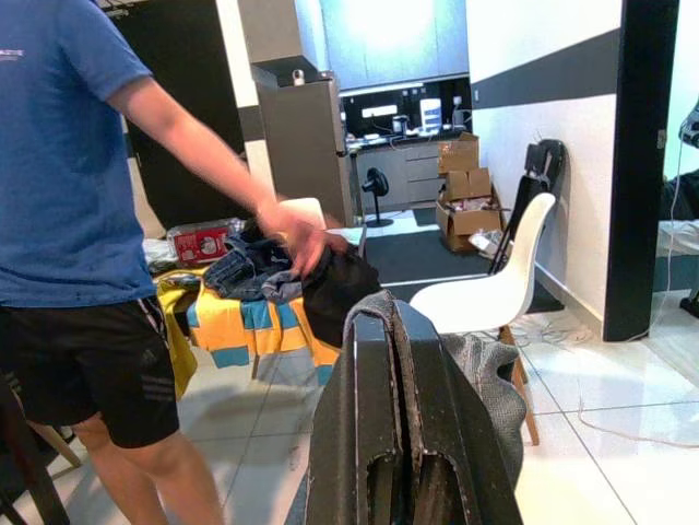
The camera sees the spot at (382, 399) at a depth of 8 cm.
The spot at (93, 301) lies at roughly 73 cm from the camera.
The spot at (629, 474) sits 115 cm from the camera.
